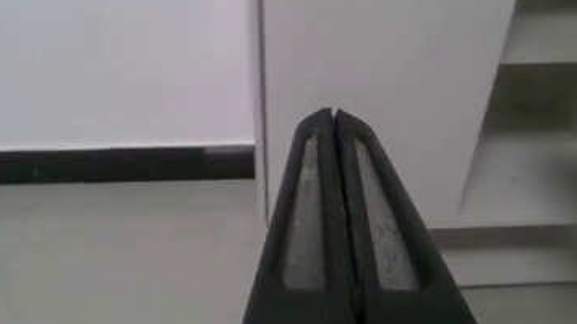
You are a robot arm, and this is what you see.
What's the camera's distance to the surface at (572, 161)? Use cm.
The depth is 62.8 cm.

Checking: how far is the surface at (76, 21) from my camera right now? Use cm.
Approximately 60.7 cm.

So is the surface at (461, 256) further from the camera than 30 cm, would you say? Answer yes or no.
Yes

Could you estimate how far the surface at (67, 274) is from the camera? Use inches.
Maybe 24.9 in.

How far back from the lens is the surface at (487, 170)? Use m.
0.619 m.

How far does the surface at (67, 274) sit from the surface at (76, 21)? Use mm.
Roughly 299 mm.

